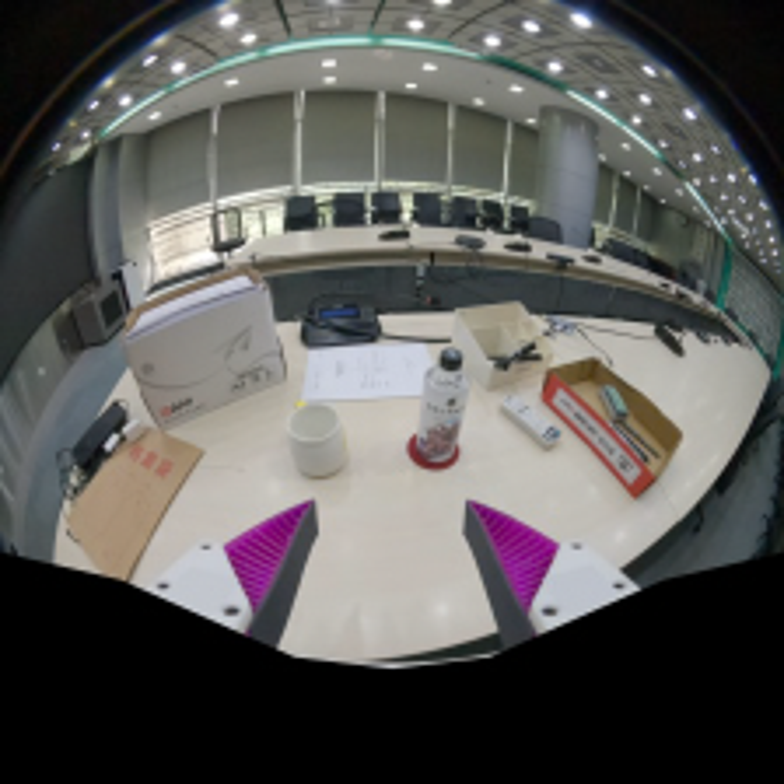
<question>How big is the white cup along its longest side, in cm?</question>
<answer>Approximately 11.6 centimeters.</answer>
<question>Of the white box and the pale table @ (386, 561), which lies nearer to the camera?</question>
<answer>The pale table is nearer the lens.</answer>
